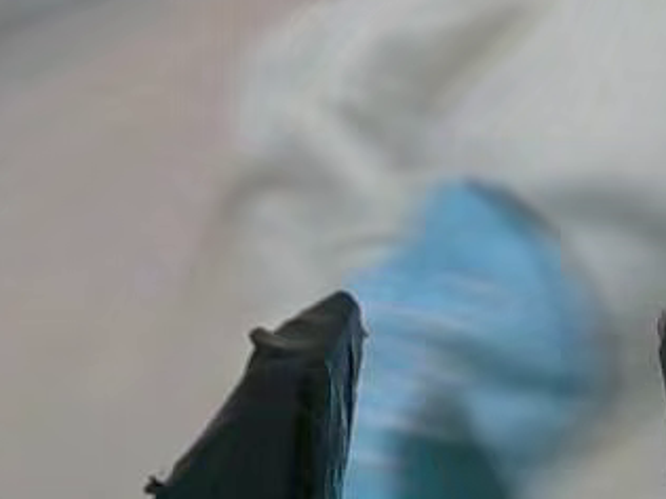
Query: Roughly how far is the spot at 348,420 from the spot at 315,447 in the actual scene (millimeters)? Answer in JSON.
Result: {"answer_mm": 22}
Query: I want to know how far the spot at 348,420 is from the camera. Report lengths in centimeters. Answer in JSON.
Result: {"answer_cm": 9.8}
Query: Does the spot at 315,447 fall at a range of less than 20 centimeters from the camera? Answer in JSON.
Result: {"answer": true}
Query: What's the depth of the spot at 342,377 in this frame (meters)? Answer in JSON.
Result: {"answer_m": 0.094}
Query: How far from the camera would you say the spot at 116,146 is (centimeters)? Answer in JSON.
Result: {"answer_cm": 81.3}
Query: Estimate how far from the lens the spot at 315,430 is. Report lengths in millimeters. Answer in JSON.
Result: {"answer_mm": 79}
